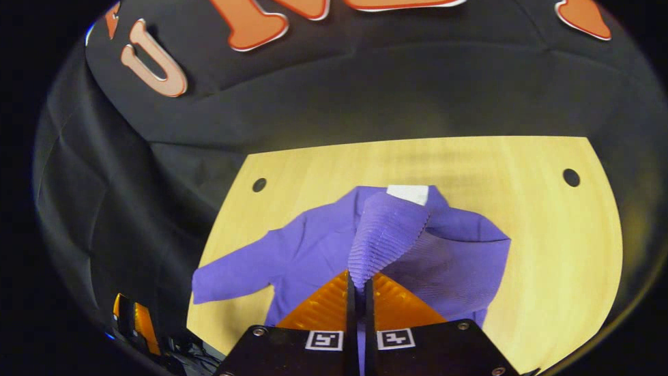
Camera distance of the surface at [498, 212], in m? -> 0.338
With the surface at [497, 301] as zero, what's the depth of the surface at [338, 246], in m? -> 0.177
Please report the distance between the lens and the surface at [241, 37]. I need it in m. -> 0.256
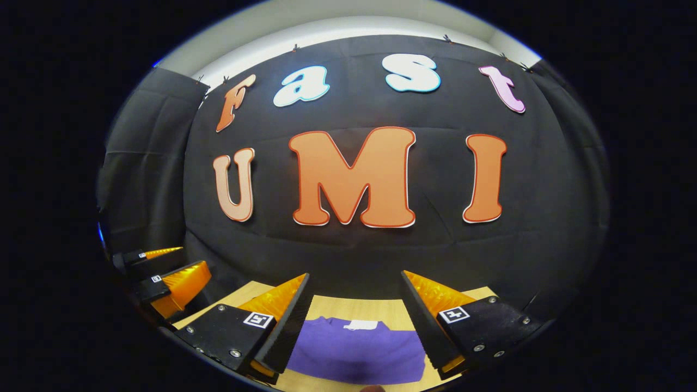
Camera distance of the surface at [356, 165], in m? -> 0.446
Please report the distance between the lens and the surface at [445, 165]. I need it in m. -> 0.407
